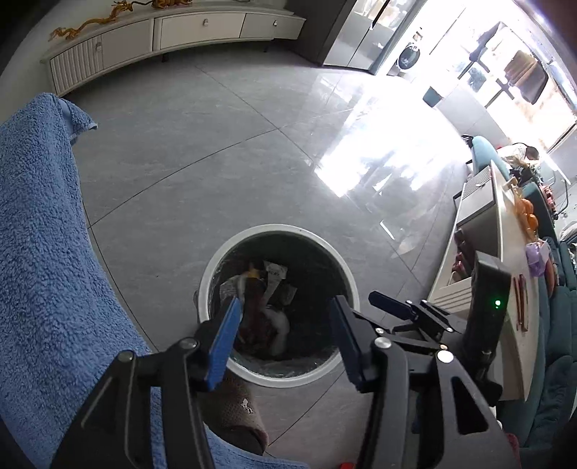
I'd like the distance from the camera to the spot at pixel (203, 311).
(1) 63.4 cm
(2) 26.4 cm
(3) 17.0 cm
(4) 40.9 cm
2
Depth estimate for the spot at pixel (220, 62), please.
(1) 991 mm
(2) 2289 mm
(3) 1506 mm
1
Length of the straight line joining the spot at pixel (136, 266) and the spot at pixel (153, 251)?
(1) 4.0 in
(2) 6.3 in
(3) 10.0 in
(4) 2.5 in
4
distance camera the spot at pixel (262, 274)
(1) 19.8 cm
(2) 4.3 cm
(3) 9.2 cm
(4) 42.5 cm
4
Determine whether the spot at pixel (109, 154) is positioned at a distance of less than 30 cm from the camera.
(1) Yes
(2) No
2
